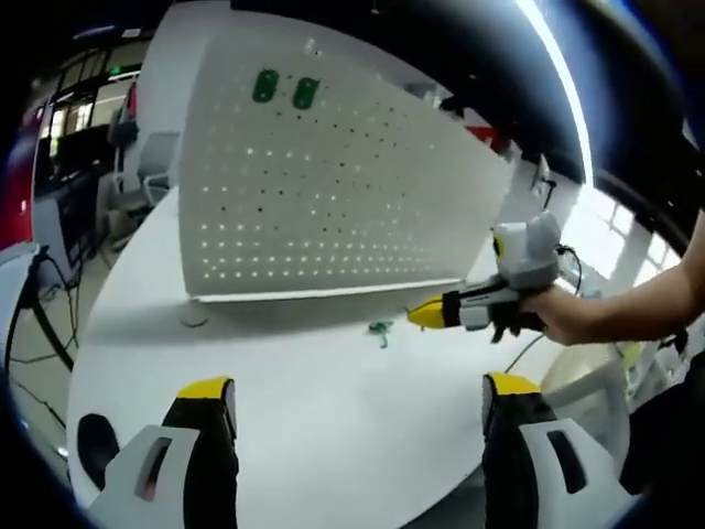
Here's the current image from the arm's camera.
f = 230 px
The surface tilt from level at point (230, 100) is 90°.
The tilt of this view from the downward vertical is 62°.
